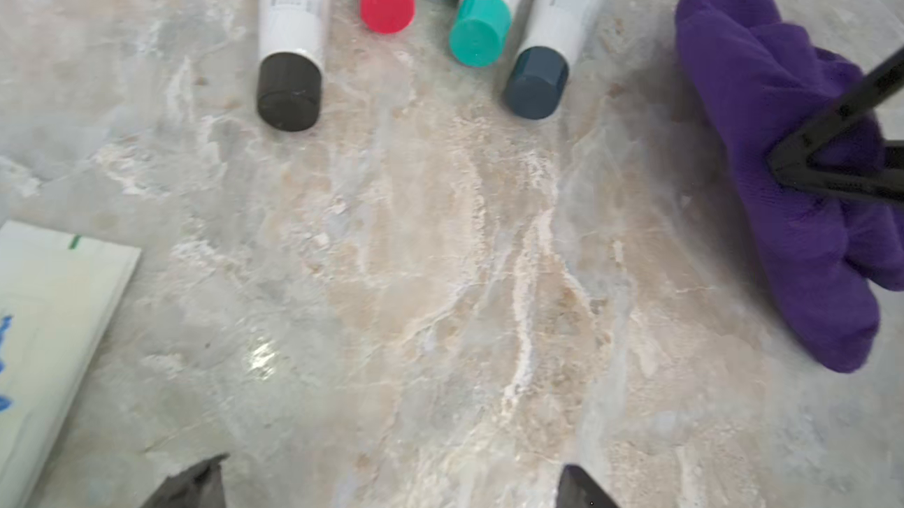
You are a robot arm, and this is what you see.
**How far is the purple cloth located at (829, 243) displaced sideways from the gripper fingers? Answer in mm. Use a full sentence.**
Measured left/right from the fingertips, the purple cloth located at (829, 243) sits 180 millimeters right.

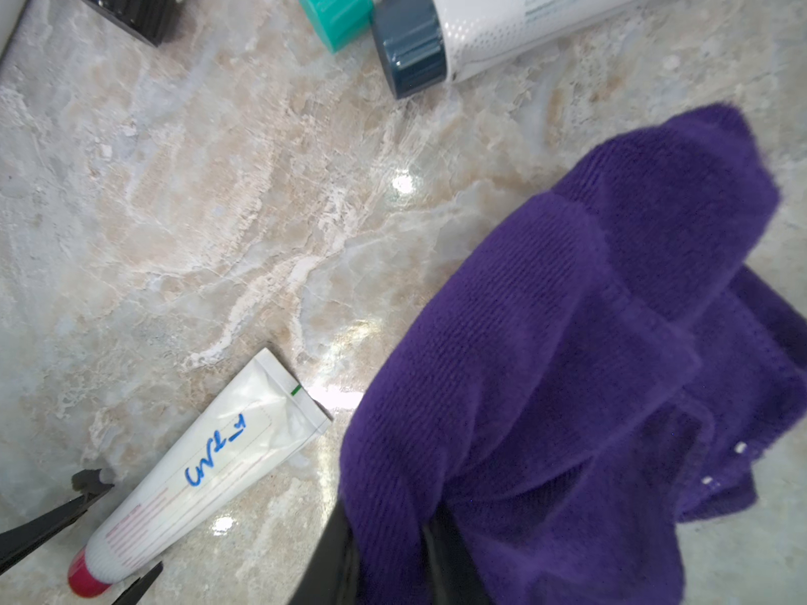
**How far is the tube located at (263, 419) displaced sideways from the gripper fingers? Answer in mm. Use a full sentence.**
Measured left/right from the fingertips, the tube located at (263, 419) sits 73 millimeters left.

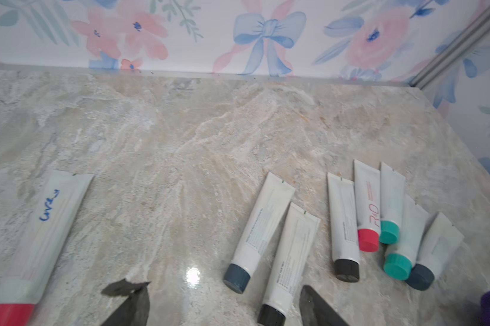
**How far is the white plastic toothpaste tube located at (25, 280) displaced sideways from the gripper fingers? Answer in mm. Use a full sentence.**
Measured left/right from the fingertips, the white plastic toothpaste tube located at (25, 280) sits 192 millimeters left.

